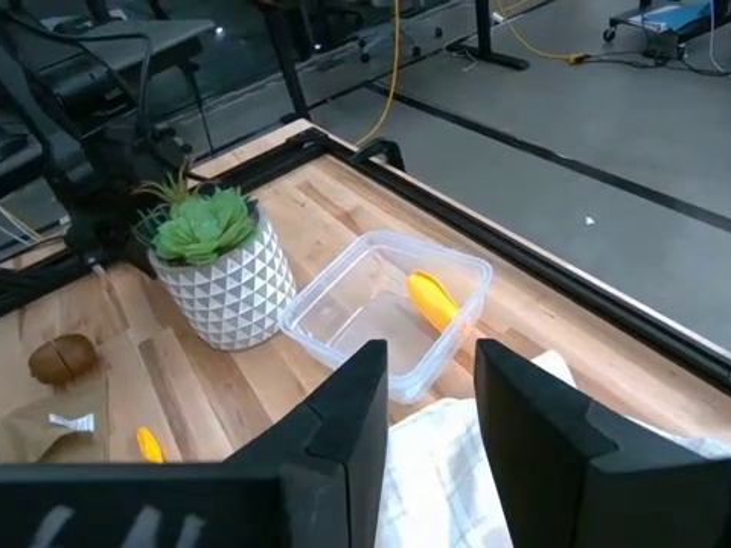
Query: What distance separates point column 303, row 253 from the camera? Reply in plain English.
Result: Estimated at 0.68 m.
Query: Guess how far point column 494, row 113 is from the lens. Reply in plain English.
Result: Roughly 2.75 m from the viewpoint.
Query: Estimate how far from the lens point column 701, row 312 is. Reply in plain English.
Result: That's 1.49 m.
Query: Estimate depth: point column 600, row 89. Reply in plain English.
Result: 2.72 m from the camera.
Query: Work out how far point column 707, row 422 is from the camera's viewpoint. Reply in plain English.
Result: Approximately 0.39 m.
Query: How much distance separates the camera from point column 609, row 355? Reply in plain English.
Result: It's 0.46 m away.
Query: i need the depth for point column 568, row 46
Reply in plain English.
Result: It's 3.21 m away.
